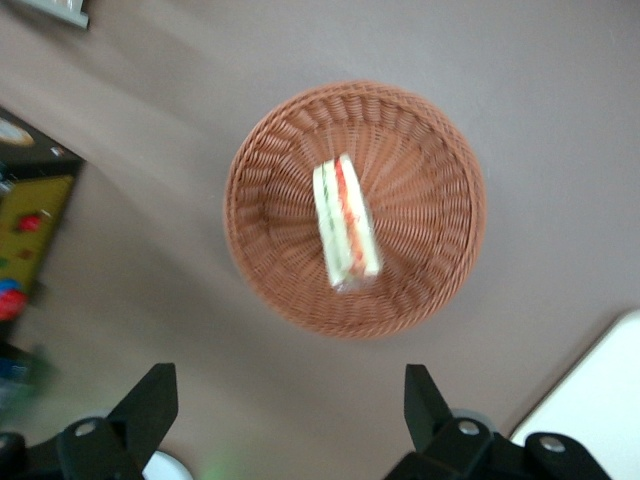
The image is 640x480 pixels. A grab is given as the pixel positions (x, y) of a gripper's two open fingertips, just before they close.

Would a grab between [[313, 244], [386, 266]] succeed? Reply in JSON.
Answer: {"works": true}

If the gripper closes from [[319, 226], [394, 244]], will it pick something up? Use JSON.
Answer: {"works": false, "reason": "slips"}

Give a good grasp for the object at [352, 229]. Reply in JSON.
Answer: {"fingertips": [[307, 242], [388, 221]]}

